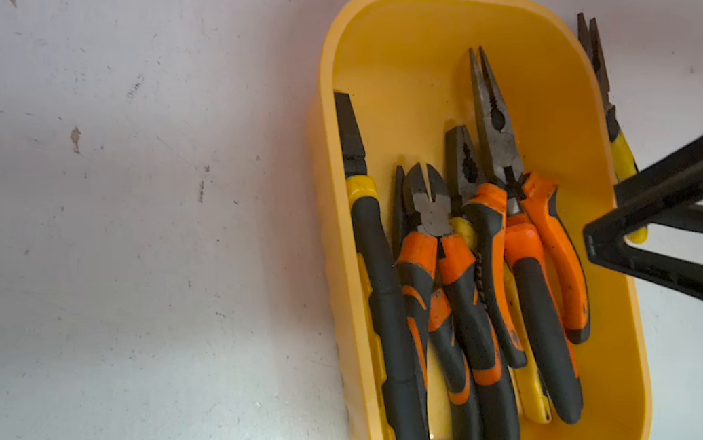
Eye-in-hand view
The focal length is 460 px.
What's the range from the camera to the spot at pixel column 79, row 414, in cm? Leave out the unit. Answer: 19.5
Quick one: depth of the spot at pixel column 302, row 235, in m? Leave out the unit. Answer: 0.243
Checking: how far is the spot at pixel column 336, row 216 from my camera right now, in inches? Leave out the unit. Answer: 7.4
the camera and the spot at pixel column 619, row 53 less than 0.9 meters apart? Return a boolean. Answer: True
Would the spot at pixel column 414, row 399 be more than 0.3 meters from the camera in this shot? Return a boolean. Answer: False
